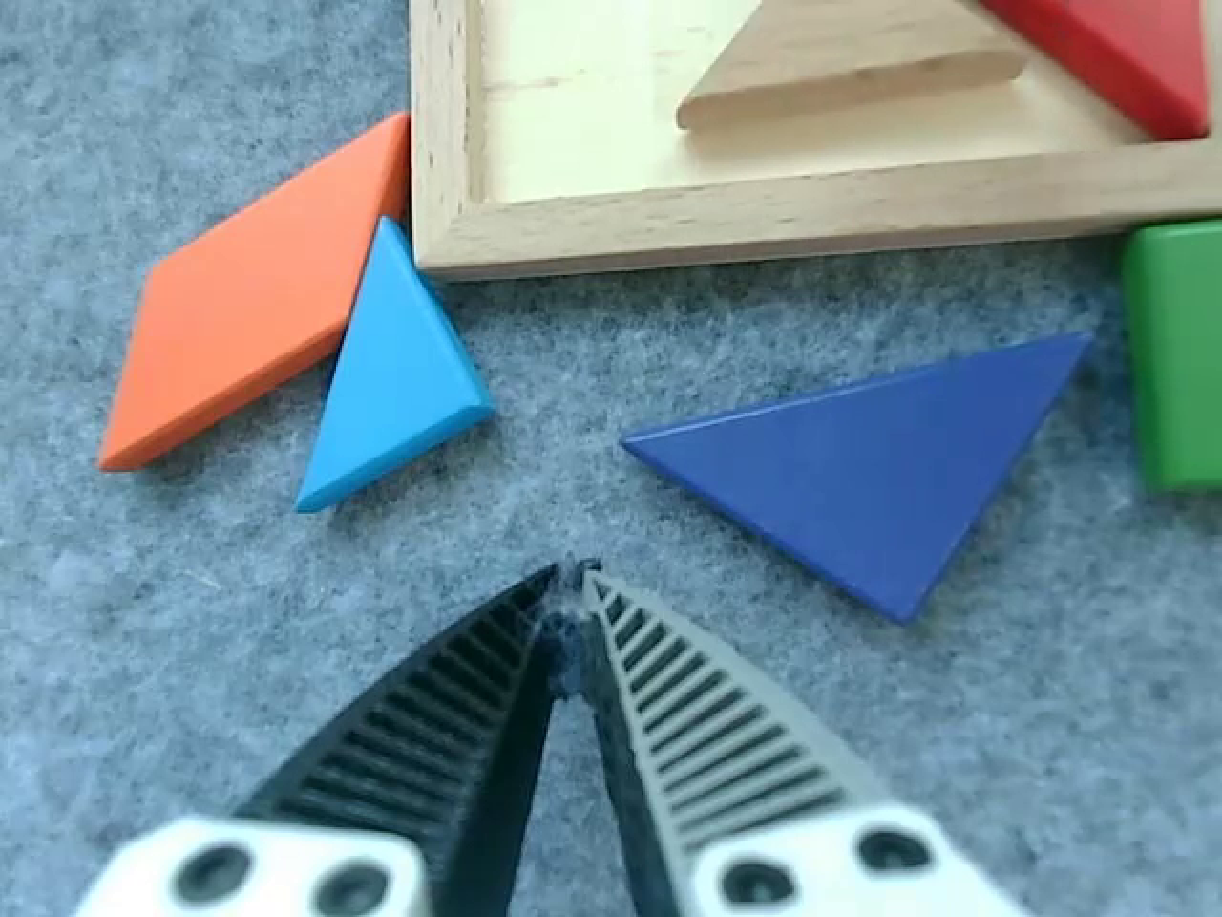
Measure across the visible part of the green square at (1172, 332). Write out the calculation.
True size ≈ 3.5 cm
Edges: (1172, 226), (1172, 488)
Size in the image = 488 - 226 = 262 px
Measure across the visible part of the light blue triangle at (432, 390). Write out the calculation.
True size ≈ 2.5 cm
Edges: (339, 363), (493, 408)
Size in the image = √((493 - 339)² + (408 - 363)²) = 160 px
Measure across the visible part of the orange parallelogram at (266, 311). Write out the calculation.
True size ≈ 2.7 cm
Edges: (214, 229), (302, 368)
Size in the image = √((302 - 214)² + (368 - 229)²) = 165 px
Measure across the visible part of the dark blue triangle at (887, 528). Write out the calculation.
True size ≈ 3.3 cm
Edges: (854, 384), (909, 619)
Size in the image = √((909 - 854)² + (619 - 384)²) = 241 px
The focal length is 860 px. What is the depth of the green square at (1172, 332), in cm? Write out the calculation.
Distance = focal length × true size / size in the image = 860 × 3.5 / 262 = 11.5 cm
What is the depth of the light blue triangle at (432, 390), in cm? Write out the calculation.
Distance = focal length × true size / size in the image = 860 × 2.5 / 160 = 13.4 cm
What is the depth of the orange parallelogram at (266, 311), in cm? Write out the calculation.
Distance = focal length × true size / size in the image = 860 × 2.7 / 165 = 14.1 cm
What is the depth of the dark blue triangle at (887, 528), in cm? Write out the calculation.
Distance = focal length × true size / size in the image = 860 × 3.3 / 241 = 11.8 cm
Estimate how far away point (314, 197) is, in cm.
13.6
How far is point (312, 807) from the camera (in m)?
0.082
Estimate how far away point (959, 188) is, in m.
0.118
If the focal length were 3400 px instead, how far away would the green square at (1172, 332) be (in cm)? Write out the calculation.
Distance = focal length × true size / size in the image = 3400 × 3.5 / 262 = 45.4 cm
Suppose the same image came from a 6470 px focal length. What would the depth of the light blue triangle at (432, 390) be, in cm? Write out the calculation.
Distance = focal length × true size / size in the image = 6470 × 2.5 / 160 = 101.1 cm
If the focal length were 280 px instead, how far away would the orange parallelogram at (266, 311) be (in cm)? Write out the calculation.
Distance = focal length × true size / size in the image = 280 × 2.7 / 165 = 4.6 cm
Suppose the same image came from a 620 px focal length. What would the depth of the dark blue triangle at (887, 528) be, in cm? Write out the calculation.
Distance = focal length × true size / size in the image = 620 × 3.3 / 241 = 8.5 cm
